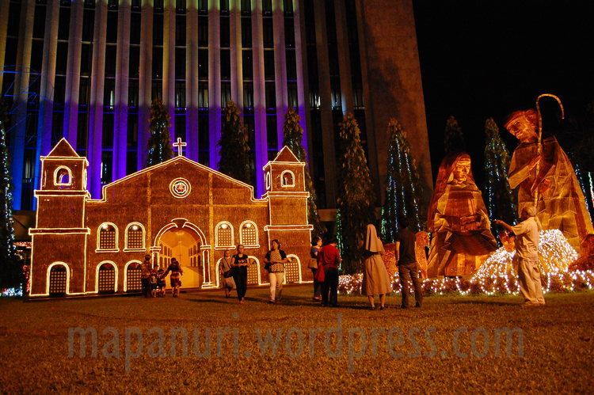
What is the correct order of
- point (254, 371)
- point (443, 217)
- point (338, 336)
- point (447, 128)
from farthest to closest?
1. point (447, 128)
2. point (443, 217)
3. point (338, 336)
4. point (254, 371)

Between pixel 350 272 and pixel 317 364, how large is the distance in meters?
30.6

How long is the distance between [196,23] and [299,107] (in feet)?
41.7

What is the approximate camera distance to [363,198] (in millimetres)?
35656

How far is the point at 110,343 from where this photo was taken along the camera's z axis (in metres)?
7.72

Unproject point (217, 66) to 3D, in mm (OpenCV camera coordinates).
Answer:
(-7526, -12431, 44375)

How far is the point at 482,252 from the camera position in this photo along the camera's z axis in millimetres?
15992

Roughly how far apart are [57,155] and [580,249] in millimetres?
25200

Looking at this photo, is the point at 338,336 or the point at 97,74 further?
the point at 97,74

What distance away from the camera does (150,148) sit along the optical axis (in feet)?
119

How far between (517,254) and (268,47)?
4008 cm

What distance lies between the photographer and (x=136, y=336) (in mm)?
8469

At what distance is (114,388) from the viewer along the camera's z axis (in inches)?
200

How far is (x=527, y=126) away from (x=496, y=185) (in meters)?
23.9

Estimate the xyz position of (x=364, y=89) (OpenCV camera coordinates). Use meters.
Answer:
(6.65, -10.57, 46.06)

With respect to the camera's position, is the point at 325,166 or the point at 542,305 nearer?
the point at 542,305

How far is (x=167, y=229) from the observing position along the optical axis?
27047 mm

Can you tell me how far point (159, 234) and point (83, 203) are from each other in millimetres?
4423

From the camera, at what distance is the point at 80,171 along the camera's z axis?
26.2 m

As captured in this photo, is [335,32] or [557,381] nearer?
[557,381]

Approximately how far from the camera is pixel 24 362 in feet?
20.9

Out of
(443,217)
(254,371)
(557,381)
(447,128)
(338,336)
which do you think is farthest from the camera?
(447,128)

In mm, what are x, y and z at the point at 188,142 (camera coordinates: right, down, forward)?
(-9818, -4998, 42312)
